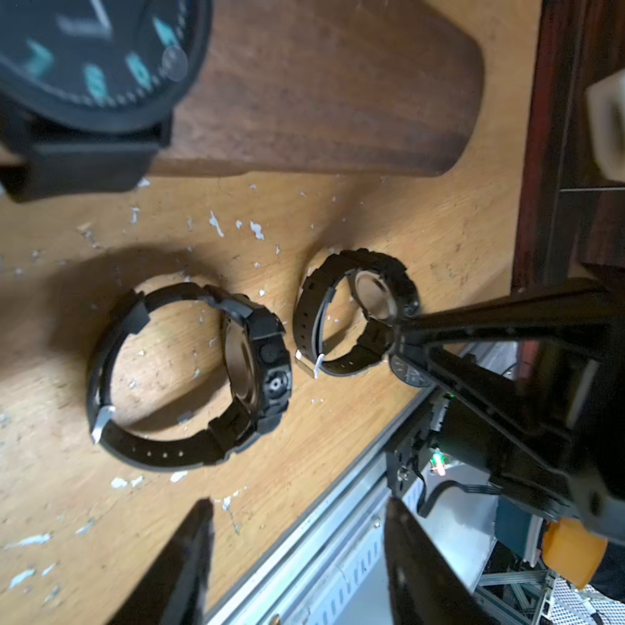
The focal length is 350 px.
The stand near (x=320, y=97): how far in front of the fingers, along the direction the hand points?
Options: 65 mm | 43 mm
43 mm
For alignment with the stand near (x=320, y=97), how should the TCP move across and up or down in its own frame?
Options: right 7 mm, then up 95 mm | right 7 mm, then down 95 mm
right 7 mm, then up 95 mm
